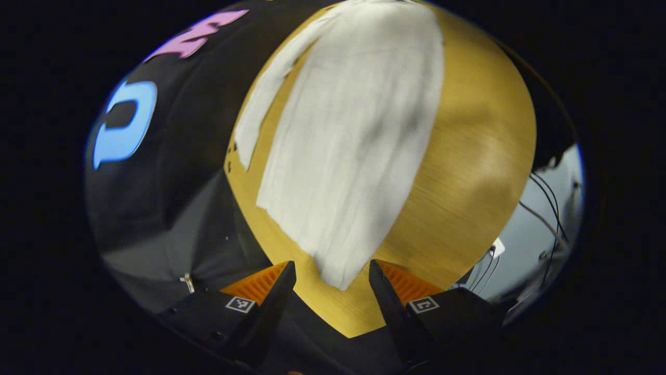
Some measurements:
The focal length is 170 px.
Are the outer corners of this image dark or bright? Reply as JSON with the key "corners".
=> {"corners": "dark"}
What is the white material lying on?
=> A yellowish-brown surface
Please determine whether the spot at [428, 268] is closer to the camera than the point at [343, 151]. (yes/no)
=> Yes
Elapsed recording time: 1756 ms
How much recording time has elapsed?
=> The elapsed recording time is 1756 ms.
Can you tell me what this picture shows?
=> A fisheye view shows two black and orange gripper fingers in front of a yellowish-brown surface with white material on it, with a blue and a pink letter-like shape on a black background to the left.
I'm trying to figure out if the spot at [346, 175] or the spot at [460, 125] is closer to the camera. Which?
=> spot at [460, 125]
